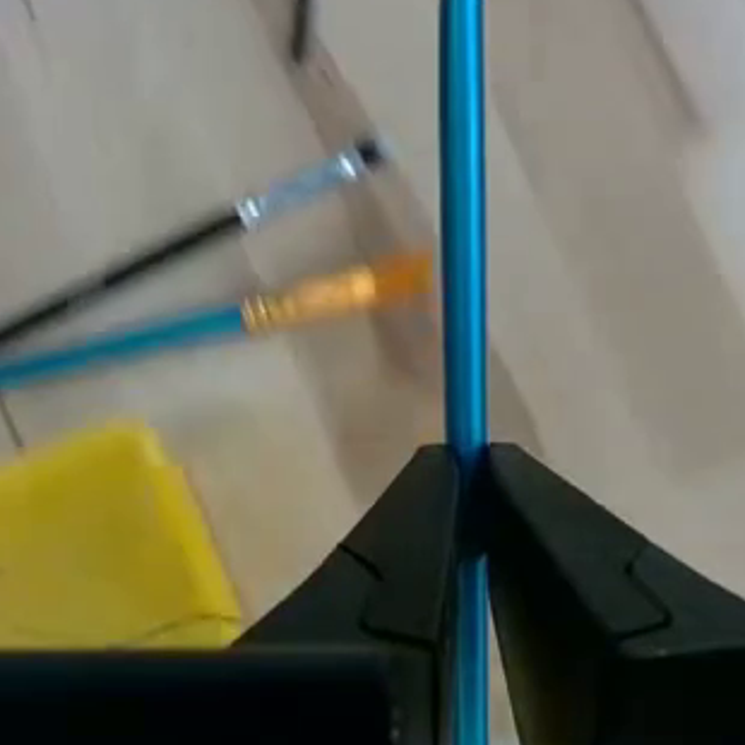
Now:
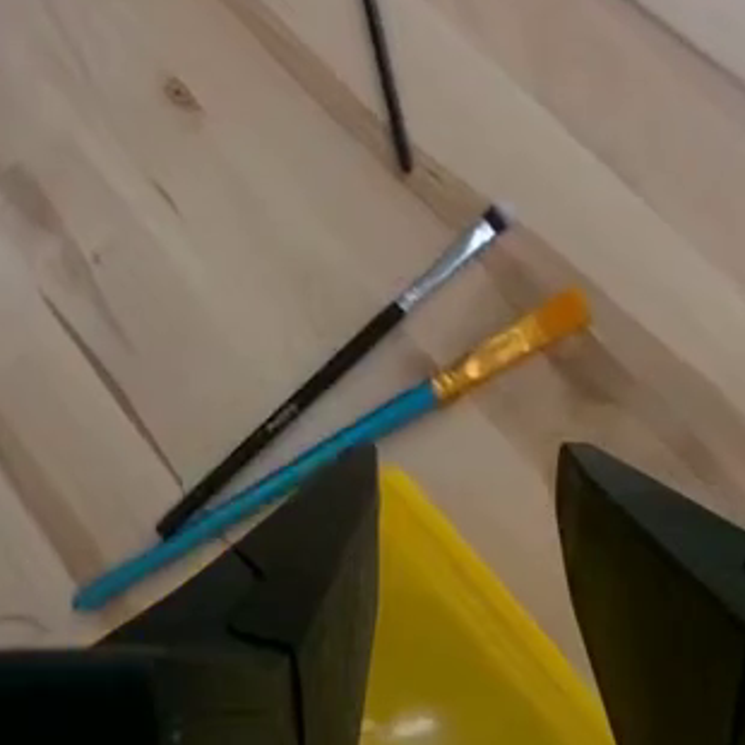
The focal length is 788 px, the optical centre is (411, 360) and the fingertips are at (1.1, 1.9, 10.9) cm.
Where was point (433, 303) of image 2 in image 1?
[275, 222]
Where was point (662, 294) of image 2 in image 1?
[507, 289]
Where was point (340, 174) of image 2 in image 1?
[226, 41]
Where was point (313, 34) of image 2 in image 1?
out of view
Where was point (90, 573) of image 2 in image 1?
out of view
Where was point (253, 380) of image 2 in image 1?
[66, 241]
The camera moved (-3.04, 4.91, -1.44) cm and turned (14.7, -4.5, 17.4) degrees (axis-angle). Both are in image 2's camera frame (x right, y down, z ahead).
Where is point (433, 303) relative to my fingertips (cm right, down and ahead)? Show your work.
In image 1: (275, 222)
Lens distortion: small
With the camera's turn undone = (275, 222) rotated by (-14.7, 4.5, -17.4) degrees = (334, 460)
Disparity in y = 460 - 303 = 157 px
Pixels from centre = 460 - 360 = 100 px
Depth = (focal length × move down - pixels from centre × move ahead) / disparity = (788 × 4.91 - 100 × (-1.44)) / 157 = (3869.08 - (-144)) / 157 = 4013.08 / 157 = 25.6 cm
Right of the camera = (x - centre x) × depth / focal length = (433 - 411) × 25.6 / 788 = 0.7 cm
Down from the camera = (y - centre y) × depth / focal length = (303 - 360) × 25.6 / 788 = -1.9 cm
Offset = (right, down, depth) - fingertips = (0.7, -1.9, 25.6) - (1.1, 1.9, 10.9) = (-0.4, -3.8, 14.7) cm
Between the fingers? no
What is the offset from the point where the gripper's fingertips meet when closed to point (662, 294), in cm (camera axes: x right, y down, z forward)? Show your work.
In image 1: (507, 289)
Lens distortion: small
With the camera's turn undone = (507, 289) rotated by (-14.7, 4.5, -17.4) degrees = (575, 454)
Disparity in y = 454 - 294 = 160 px
Pixels from centre = 454 - 360 = 94 px
Depth = (focal length × move down - pixels from centre × move ahead) / disparity = (788 × 4.91 - 94 × (-1.44)) / 160 = (3869.08 - (-135.36)) / 160 = 4004.44 / 160 = 25.0 cm
Right of the camera = (x - centre x) × depth / focal length = (662 - 411) × 25.0 / 788 = 8.0 cm
Down from the camera = (y - centre y) × depth / focal length = (294 - 360) × 25.0 / 788 = -2.1 cm
Offset = (right, down, depth) - fingertips = (8.0, -2.1, 25.0) - (1.1, 1.9, 10.9) = (6.9, -4.0, 14.1) cm
Between the fingers? no
